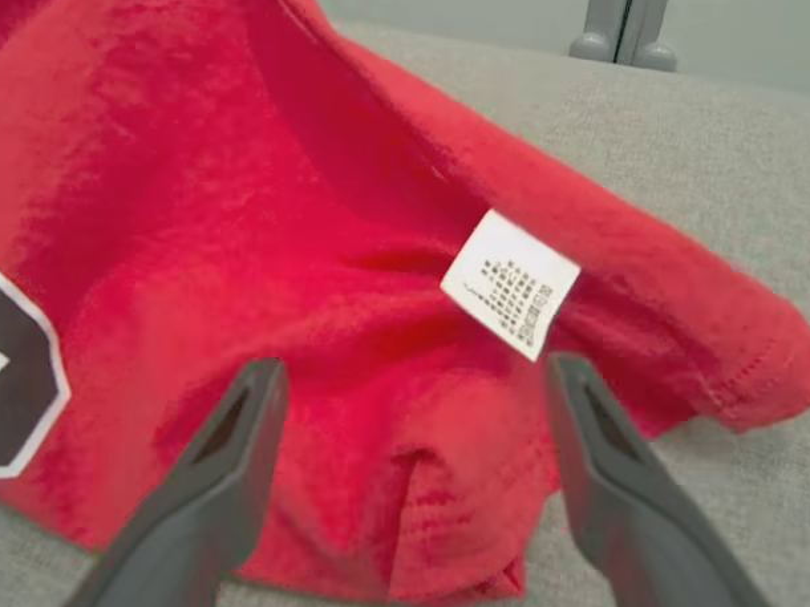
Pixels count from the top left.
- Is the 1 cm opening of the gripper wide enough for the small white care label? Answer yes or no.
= No
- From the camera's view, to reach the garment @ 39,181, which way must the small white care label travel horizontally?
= left
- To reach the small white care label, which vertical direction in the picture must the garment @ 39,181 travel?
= down
